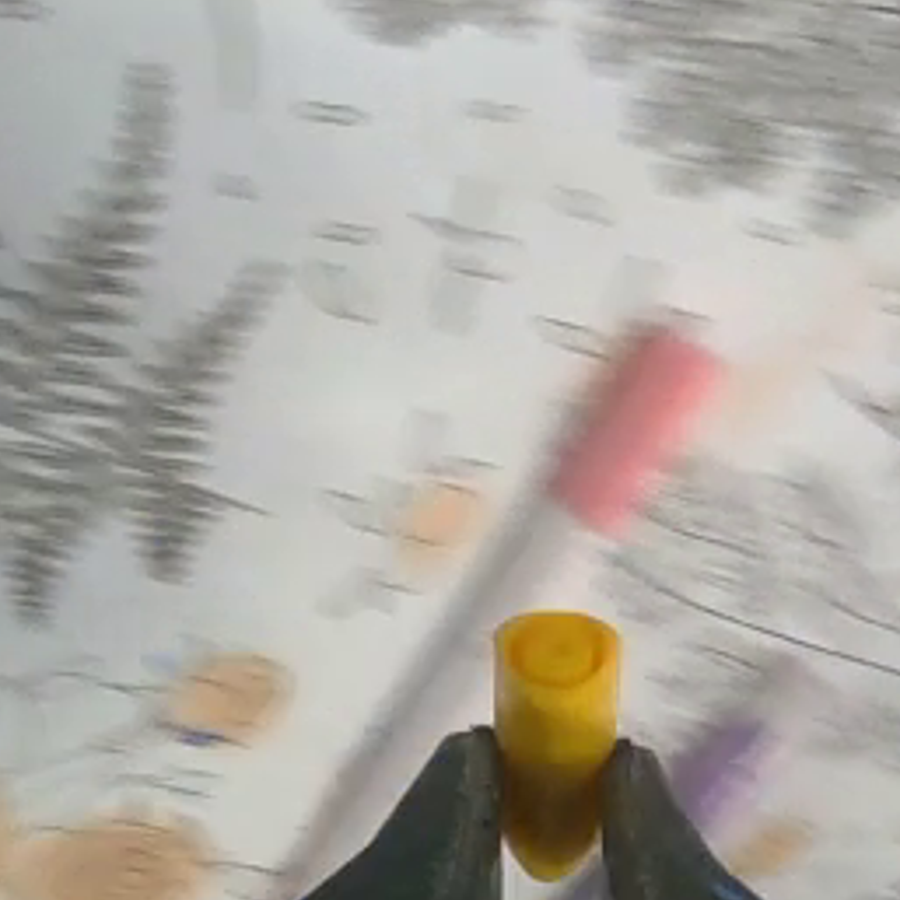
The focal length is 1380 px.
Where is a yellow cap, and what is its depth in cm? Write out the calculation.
Position in the image: (555, 656)
Edges: (499, 747), (611, 747)
Apparent size = 611 - 499 = 112 px
Actual size ≈ 1.1 cm
Depth = focal length × actual size / apparent size = 1380 × 1.1 / 112 = 13.6 cm
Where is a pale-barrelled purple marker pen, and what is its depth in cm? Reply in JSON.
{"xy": [716, 772], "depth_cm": 26.7}
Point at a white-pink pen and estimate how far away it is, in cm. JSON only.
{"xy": [663, 383], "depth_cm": 20.4}
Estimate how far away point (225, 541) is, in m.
0.191
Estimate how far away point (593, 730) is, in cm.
13.2
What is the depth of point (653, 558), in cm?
22.5
